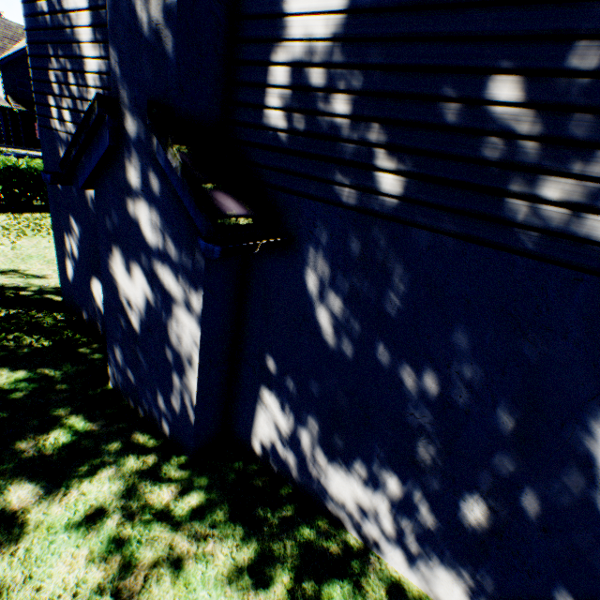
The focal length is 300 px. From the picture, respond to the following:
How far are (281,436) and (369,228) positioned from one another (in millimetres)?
2766

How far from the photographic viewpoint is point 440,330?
2.42 meters

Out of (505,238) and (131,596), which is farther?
(131,596)

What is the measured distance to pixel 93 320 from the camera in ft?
19.8

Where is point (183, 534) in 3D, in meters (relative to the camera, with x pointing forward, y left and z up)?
(3.20, 1.25, -2.51)

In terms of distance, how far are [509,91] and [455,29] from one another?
1.77ft

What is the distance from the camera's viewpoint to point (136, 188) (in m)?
3.17

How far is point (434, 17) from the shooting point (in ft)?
6.42

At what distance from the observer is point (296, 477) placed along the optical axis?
3.82 m

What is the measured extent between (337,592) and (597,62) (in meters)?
4.62

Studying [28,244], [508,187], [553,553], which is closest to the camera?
[508,187]

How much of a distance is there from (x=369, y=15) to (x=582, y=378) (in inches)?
115

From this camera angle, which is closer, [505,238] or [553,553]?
[505,238]

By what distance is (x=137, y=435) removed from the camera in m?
4.14

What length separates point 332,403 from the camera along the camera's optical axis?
3.21m

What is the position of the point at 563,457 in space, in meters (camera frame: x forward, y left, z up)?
(2.17, -1.91, -1.13)

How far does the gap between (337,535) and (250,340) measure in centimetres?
248

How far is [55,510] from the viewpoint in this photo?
3.18 metres

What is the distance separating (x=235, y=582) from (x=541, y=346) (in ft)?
11.3

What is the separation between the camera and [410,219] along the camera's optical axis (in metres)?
2.34

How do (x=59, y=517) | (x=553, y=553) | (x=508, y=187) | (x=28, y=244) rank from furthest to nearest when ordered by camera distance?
(x=28, y=244)
(x=59, y=517)
(x=553, y=553)
(x=508, y=187)

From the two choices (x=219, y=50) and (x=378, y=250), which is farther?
(x=219, y=50)

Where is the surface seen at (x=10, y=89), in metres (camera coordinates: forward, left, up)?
(28.94, 27.90, 20.30)
